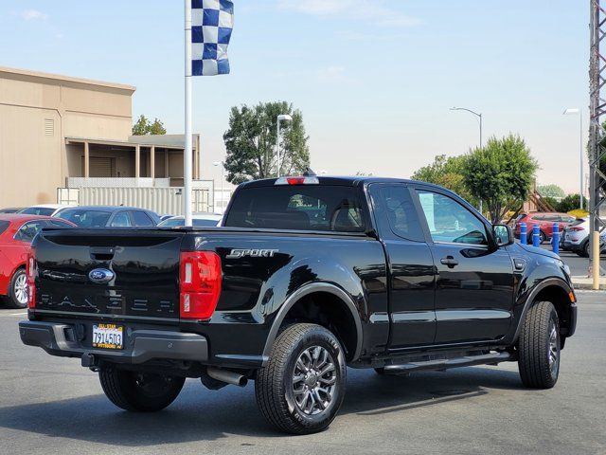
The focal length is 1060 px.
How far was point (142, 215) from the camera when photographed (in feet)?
78.1

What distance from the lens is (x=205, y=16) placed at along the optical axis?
2125 cm

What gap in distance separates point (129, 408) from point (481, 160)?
195ft

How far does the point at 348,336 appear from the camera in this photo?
25.8ft

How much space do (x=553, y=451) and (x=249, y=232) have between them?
247cm

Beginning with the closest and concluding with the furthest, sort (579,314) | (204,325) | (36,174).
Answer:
(204,325), (579,314), (36,174)

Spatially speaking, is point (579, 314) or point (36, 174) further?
point (36, 174)

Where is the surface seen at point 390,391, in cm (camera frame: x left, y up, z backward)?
(-79, -147, -952)

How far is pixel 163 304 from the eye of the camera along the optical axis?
695 cm

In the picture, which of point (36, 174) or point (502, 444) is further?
point (36, 174)

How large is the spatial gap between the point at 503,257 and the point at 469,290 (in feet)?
1.98

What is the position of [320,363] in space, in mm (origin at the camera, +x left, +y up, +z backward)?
(-123, -958, -7469)

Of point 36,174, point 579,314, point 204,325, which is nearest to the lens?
point 204,325

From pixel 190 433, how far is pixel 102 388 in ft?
4.53

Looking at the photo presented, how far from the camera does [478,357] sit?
8.96 meters

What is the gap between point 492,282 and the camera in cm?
905

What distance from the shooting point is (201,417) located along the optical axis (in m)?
8.09

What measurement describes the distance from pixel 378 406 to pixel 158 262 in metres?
2.63

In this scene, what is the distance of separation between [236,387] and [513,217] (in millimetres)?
50077

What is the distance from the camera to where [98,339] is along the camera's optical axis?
7.24m

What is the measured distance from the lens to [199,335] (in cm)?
680

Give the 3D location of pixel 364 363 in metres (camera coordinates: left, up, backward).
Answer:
(-0.46, -1.03, -8.02)

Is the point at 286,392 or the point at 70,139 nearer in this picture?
the point at 286,392
